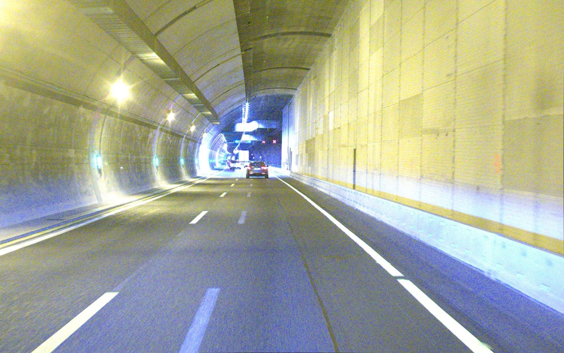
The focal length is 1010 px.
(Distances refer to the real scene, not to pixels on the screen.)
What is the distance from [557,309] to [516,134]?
5618mm

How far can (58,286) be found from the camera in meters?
12.0

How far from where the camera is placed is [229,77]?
62262mm

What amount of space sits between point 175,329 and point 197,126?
66315 mm

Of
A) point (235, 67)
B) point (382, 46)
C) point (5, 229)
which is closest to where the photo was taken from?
point (5, 229)

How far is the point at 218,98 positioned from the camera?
71404 mm

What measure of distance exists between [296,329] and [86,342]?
1.85 m

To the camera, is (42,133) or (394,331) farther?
(42,133)

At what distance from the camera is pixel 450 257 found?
15427 mm

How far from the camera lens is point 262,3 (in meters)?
41.4

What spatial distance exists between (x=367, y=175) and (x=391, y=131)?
7.42 metres

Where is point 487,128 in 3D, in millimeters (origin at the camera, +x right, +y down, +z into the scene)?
(3542, -746, 17225)

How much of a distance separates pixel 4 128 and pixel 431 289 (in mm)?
12720

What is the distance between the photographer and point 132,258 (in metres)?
15.2

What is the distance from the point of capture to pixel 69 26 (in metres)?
23.1

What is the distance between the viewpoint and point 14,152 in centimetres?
2239

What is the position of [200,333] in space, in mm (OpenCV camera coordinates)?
(-692, 1375, 8713)

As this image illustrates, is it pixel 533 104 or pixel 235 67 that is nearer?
pixel 533 104

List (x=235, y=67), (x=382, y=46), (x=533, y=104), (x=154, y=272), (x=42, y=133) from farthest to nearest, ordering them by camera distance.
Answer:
1. (x=235, y=67)
2. (x=382, y=46)
3. (x=42, y=133)
4. (x=533, y=104)
5. (x=154, y=272)

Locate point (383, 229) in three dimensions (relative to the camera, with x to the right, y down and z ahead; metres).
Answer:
(2.17, 1.18, 21.20)

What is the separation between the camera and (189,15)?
112 ft

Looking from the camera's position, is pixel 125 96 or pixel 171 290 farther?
pixel 125 96

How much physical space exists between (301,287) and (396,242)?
6384mm
